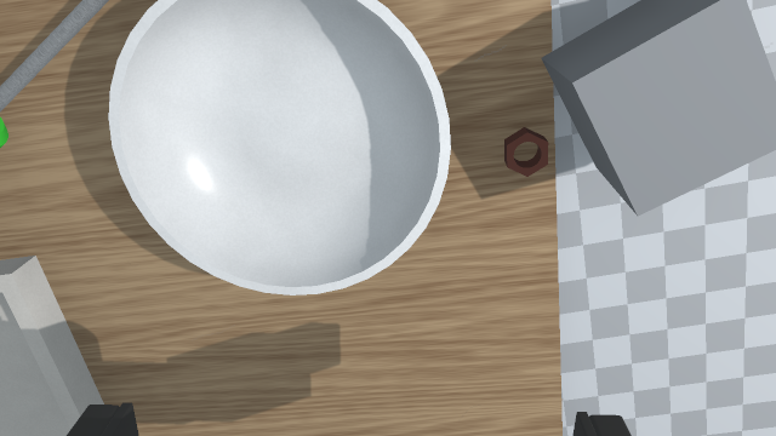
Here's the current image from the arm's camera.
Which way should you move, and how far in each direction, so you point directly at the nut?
0.053 m to the right, 0.045 m up.
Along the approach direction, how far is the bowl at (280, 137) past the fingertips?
About 0.075 m.
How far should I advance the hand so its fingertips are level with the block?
About 0.034 m.
